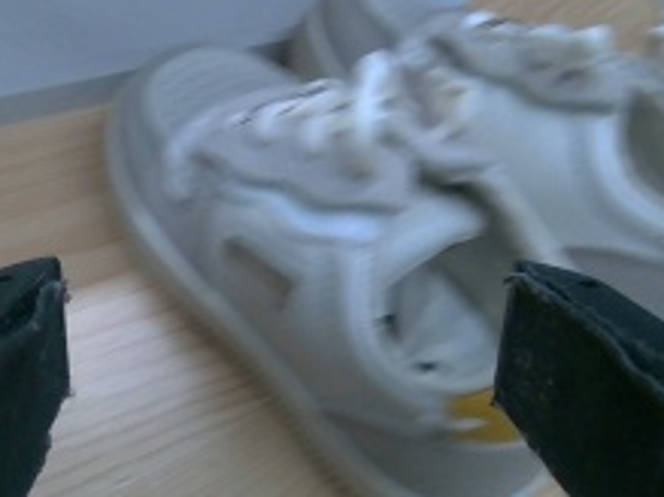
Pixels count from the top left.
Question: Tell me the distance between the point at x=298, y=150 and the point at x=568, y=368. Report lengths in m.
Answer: 0.085 meters

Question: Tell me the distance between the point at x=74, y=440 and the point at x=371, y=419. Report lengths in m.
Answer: 0.075 meters

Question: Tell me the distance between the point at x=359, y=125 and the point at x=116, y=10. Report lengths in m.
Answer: 0.142 meters

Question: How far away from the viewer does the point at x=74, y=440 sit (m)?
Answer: 0.159 meters

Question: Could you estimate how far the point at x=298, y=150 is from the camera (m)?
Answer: 0.155 meters

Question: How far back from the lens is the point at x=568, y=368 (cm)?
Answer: 8.9 centimeters

